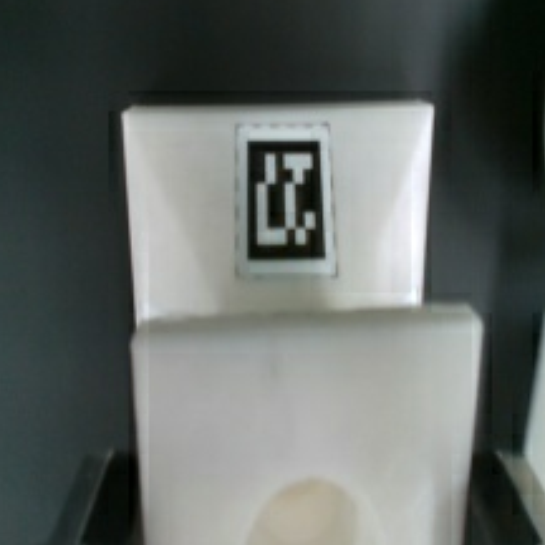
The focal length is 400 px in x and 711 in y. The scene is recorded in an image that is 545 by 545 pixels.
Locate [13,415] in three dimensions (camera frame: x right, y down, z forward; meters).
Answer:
(-0.084, 0.026, 0.130)

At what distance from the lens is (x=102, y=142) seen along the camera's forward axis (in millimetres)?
117

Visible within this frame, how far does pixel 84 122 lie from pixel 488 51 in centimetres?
12.0

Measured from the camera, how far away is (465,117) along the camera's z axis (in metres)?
0.123

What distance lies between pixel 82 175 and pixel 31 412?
49mm

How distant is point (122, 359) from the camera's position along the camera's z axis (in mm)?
129

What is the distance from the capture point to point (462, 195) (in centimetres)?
12.7

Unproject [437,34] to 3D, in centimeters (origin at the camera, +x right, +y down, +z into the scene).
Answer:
(4.9, -4.0, 11.8)

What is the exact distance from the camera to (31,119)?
11.5 cm

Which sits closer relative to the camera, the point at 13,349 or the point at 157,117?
the point at 157,117

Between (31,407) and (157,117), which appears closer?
(157,117)

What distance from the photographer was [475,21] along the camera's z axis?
11.8 centimetres

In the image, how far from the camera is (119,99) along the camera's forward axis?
115 millimetres

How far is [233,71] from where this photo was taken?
116mm

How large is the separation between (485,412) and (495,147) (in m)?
0.053

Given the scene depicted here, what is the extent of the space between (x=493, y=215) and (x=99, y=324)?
0.127 metres

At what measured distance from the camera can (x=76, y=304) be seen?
125 millimetres

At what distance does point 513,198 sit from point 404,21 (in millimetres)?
49

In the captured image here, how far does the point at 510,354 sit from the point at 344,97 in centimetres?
7.8

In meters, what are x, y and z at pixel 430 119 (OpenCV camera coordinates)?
(0.047, -0.026, 0.119)

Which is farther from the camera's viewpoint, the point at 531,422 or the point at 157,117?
the point at 531,422
